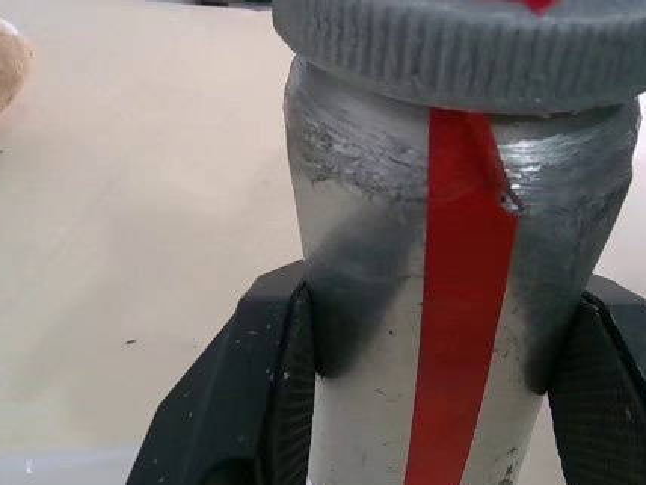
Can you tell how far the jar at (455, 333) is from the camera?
2.8 inches.
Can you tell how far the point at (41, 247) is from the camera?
14.0 inches.
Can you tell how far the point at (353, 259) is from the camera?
2.8 inches.
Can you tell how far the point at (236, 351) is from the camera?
2.8 inches.
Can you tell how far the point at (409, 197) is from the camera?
2.5 inches.
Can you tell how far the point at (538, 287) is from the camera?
2.7 inches.
